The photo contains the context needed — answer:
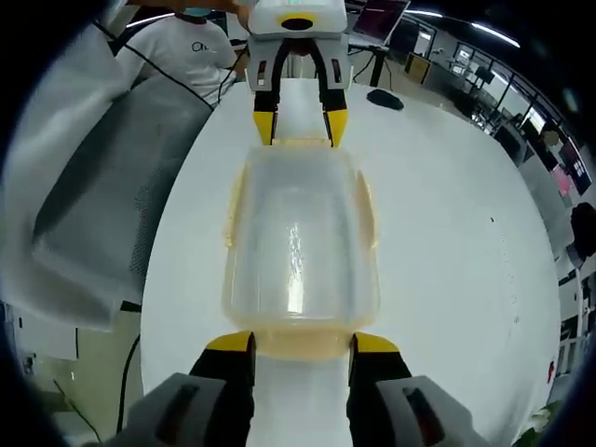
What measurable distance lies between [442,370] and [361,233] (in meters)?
0.21

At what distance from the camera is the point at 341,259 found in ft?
0.64

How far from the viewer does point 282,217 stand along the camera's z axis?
0.698 feet

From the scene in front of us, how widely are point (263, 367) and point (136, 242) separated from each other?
0.781ft

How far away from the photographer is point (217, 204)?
0.795 ft

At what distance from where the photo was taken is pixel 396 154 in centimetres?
30.2

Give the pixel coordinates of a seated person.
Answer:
[200, 55]

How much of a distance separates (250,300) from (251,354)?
93 millimetres

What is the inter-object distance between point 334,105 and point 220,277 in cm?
21.9

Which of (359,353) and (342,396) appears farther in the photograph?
(342,396)

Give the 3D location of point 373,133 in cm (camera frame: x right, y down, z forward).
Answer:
(14.6, -20.5, 32.6)

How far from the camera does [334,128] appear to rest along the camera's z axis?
179 mm

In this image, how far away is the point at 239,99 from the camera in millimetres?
384

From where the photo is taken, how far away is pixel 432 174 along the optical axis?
0.946ft

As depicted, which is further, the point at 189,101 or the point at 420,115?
the point at 420,115

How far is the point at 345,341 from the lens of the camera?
0.11m

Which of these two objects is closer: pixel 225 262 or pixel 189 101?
pixel 225 262

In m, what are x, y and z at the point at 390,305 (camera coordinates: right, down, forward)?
(0.101, 0.076, 0.192)
